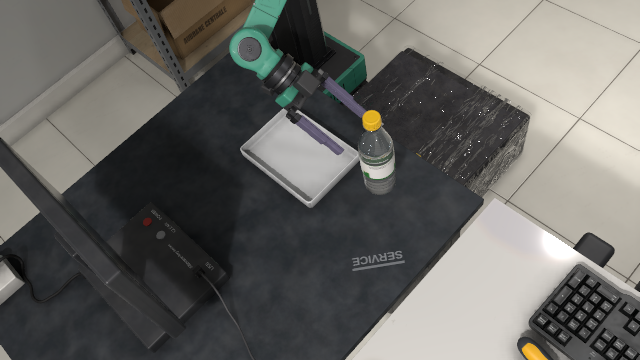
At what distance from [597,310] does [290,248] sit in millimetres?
537

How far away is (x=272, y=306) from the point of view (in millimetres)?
1093

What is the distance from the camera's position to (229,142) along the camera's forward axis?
4.266ft

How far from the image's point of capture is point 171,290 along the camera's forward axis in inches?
43.53

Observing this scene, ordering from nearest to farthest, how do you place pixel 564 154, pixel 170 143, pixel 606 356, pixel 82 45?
pixel 606 356 < pixel 170 143 < pixel 564 154 < pixel 82 45

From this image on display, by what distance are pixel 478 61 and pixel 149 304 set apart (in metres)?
1.690

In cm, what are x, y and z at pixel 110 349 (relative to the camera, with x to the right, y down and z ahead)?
(-38.4, 31.0, 110.0)

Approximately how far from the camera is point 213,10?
89.22 inches

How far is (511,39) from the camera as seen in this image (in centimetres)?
222.5

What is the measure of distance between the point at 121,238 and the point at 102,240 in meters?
0.219

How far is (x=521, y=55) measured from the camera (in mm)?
2180

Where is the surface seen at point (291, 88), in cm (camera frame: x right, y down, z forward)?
(-4.9, -15.8, 103.7)

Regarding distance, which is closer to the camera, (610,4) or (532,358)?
(532,358)

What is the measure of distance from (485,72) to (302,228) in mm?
1278

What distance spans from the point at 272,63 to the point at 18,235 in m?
0.681

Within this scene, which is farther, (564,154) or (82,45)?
(82,45)

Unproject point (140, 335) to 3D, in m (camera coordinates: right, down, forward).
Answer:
(-0.320, 0.277, 1.070)

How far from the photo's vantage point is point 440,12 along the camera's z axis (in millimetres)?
2349

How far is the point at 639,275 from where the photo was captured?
67.41 inches

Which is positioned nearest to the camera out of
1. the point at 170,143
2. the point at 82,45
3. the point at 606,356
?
the point at 606,356

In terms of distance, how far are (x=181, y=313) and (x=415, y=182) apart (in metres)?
0.505

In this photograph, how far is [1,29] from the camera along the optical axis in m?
2.075

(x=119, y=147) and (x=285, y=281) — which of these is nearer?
(x=285, y=281)
